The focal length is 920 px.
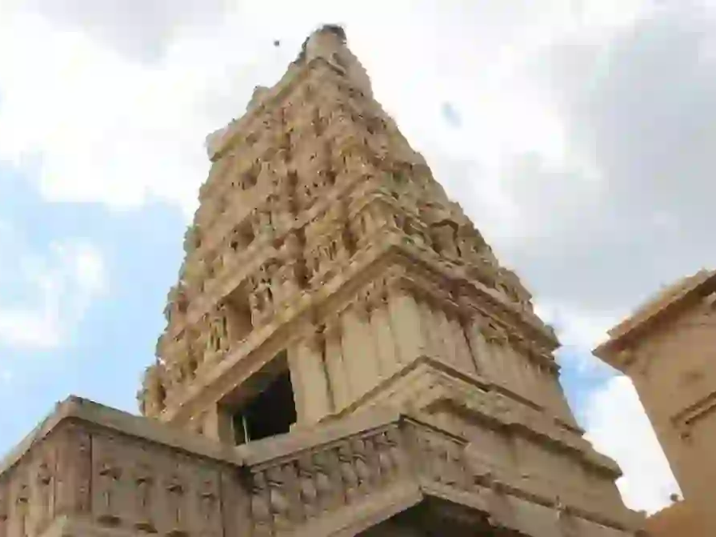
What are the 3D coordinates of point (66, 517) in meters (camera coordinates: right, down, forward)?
(-2.01, 1.72, 6.44)

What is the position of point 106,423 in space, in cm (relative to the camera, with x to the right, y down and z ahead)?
(-191, 118, 707)

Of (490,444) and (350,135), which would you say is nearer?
(490,444)

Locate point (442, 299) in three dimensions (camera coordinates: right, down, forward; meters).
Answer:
(1.29, 0.48, 14.02)

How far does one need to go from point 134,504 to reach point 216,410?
333 inches

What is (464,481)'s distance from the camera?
9507 millimetres

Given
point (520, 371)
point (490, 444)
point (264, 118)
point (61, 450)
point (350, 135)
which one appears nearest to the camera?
point (61, 450)

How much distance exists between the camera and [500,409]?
40.4ft

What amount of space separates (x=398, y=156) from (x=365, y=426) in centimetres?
1008

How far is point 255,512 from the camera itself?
7537mm

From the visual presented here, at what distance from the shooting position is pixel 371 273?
1400 centimetres

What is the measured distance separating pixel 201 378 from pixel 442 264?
4.65 meters

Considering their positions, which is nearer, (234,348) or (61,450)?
(61,450)

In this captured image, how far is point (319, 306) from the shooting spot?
574 inches

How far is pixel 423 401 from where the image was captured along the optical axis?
11451 millimetres

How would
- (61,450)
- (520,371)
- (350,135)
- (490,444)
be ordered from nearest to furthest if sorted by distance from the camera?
(61,450), (490,444), (520,371), (350,135)

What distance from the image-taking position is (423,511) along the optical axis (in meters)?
8.45

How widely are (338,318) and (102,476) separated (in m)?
7.58

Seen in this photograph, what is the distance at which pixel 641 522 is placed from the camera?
13.2 m

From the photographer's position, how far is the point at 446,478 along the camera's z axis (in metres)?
9.14

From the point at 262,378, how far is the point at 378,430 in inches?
259

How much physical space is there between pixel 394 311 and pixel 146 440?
6.31 m

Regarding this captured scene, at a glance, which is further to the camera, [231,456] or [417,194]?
[417,194]
